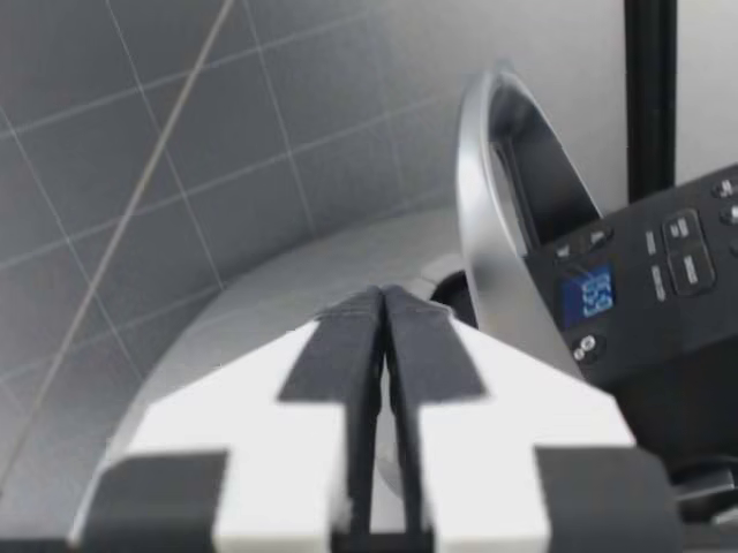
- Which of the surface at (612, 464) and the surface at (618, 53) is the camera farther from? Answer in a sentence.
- The surface at (618, 53) is the farther one.
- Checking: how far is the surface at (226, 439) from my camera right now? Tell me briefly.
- 63mm.
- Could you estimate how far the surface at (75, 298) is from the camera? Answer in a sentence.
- Its depth is about 315mm.
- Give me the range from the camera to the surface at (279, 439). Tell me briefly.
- Estimated at 63mm.
